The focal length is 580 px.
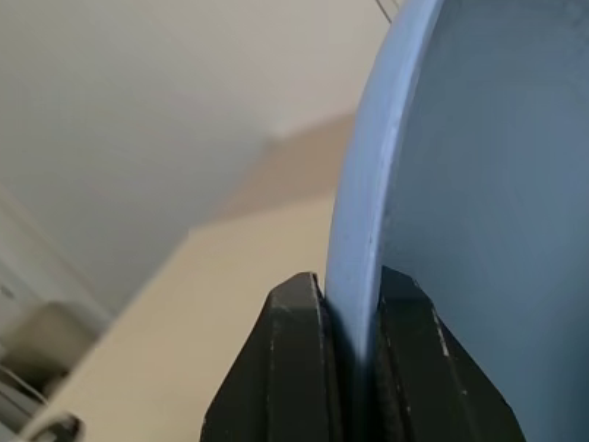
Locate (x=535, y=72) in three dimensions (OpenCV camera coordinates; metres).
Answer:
(0.060, -0.037, 0.149)

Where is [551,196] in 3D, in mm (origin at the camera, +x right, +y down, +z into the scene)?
(69, -6, 157)

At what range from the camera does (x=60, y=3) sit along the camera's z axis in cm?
89.1

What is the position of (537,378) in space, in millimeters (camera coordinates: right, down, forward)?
(62, 40, 147)

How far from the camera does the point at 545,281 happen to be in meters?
0.154

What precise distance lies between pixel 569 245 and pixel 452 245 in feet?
0.190

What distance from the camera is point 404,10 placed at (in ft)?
0.292

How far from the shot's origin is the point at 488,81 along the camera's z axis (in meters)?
0.135

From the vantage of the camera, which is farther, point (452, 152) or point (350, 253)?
point (452, 152)

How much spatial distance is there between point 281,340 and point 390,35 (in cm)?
4.9

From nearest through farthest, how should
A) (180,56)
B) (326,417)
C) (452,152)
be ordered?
(326,417) < (452,152) < (180,56)

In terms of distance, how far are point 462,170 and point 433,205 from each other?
0.049 feet

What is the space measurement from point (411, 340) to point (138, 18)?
0.870 meters

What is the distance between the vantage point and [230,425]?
0.208 feet

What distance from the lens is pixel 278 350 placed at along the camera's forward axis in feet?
0.229

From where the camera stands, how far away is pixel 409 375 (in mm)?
66

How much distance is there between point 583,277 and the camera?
16.6 centimetres

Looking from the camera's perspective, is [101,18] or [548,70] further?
[101,18]

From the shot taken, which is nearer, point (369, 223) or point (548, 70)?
point (369, 223)

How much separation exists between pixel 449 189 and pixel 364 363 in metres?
0.062

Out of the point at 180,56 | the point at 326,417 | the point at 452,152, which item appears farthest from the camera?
the point at 180,56

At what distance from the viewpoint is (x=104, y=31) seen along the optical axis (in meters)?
0.888

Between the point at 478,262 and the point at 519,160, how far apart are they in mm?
32
